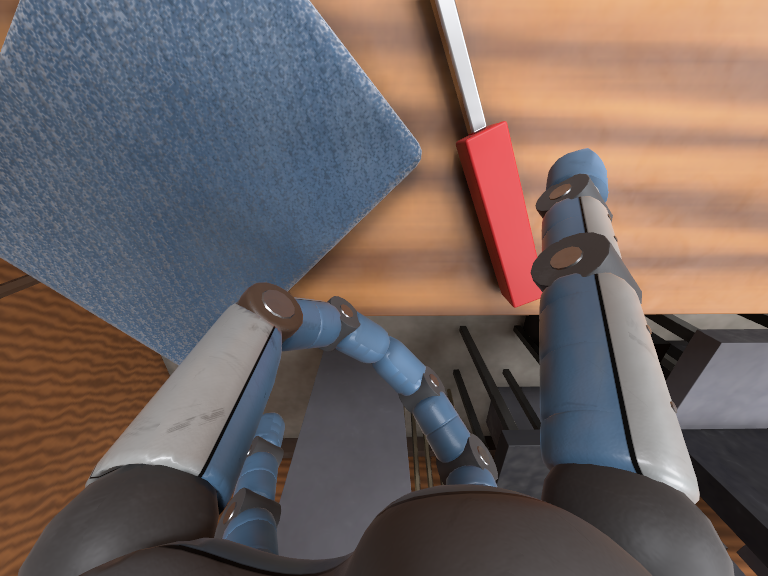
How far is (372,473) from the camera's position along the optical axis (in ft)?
2.545

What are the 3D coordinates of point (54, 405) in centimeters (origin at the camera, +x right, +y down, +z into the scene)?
(-109.9, 39.2, 90.3)

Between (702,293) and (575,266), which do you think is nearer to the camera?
(575,266)

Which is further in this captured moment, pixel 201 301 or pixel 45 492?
pixel 45 492

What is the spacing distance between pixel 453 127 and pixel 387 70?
0.058 metres

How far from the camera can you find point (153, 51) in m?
0.159

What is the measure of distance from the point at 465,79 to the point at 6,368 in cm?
135.5

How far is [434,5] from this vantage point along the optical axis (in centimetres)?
15.7

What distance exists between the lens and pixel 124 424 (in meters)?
1.148

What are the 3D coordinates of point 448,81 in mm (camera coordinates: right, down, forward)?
(44, -141, 185)

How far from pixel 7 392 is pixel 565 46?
4.719ft

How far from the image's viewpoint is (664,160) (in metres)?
0.208

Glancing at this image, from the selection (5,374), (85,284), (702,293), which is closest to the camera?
(85,284)

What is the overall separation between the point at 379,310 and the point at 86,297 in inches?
9.81

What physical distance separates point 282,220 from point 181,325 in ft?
0.459

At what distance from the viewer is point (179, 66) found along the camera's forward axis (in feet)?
0.532

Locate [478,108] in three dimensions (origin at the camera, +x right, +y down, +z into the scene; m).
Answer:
(0.062, -0.117, 0.177)

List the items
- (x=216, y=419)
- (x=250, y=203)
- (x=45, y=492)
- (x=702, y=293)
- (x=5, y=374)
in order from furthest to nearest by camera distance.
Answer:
(x=45, y=492), (x=5, y=374), (x=702, y=293), (x=250, y=203), (x=216, y=419)

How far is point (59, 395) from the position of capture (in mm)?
917

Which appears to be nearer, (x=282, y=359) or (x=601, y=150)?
(x=601, y=150)

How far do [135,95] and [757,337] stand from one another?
1.257m

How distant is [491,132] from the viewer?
0.174 meters

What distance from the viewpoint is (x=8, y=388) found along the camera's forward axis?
2.596ft
